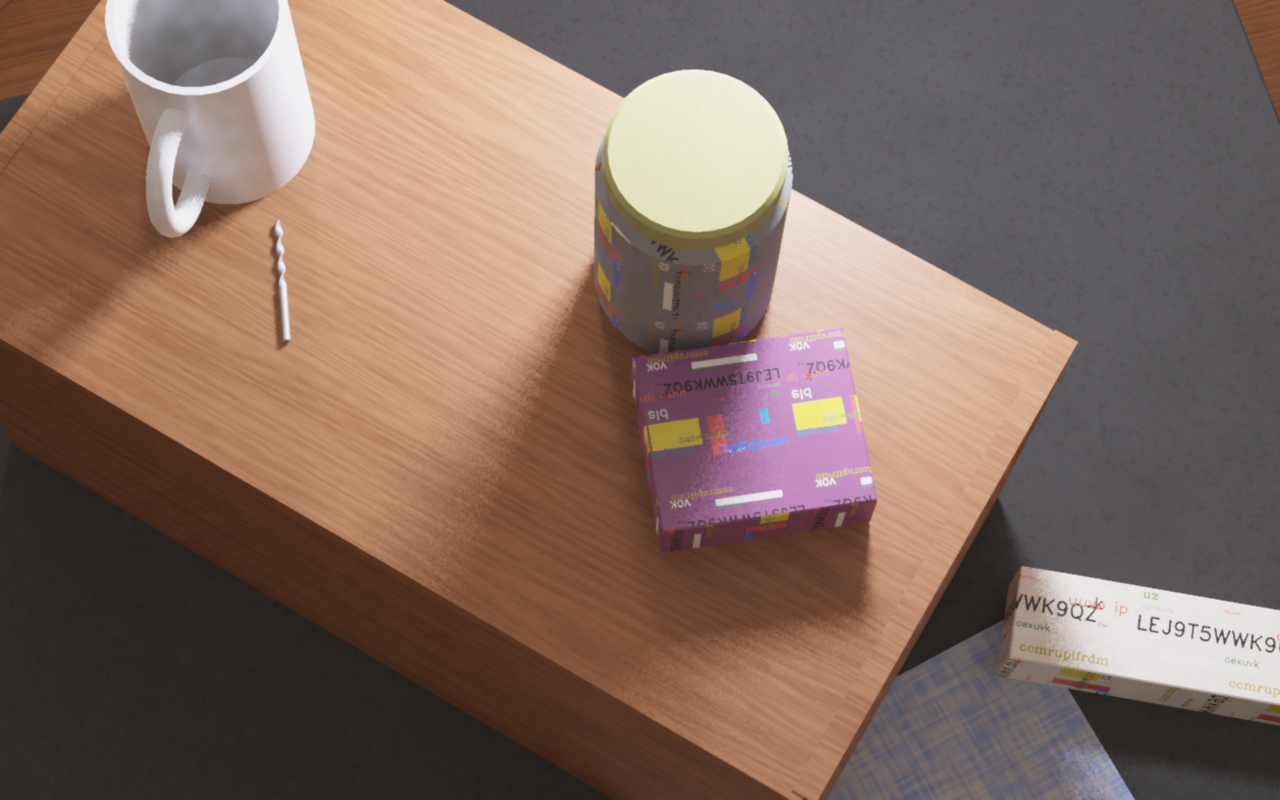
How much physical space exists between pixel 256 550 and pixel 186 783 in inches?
5.24

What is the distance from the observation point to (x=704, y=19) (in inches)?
52.19

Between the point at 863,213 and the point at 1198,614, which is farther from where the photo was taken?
the point at 863,213

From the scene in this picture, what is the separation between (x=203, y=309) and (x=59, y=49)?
1.36 m

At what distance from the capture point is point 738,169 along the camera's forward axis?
925 millimetres

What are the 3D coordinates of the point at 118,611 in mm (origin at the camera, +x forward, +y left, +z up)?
(1212, 252, -102)

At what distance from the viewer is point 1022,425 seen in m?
1.02

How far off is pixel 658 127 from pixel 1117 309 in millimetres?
422

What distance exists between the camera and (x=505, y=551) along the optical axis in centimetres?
100.3

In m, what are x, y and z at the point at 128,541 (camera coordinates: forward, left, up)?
(1.224, 0.250, -0.069)

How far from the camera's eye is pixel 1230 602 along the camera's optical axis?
46.64 inches

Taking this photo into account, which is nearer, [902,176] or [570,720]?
[570,720]

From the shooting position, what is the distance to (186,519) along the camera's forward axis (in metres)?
1.16

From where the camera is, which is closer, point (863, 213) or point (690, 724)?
point (690, 724)

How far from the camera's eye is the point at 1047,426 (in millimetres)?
1253

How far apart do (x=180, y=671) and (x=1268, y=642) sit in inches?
20.36

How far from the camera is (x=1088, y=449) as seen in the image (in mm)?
1249

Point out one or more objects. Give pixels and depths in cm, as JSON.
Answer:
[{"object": "box", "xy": [752, 439], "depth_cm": 99.0}]
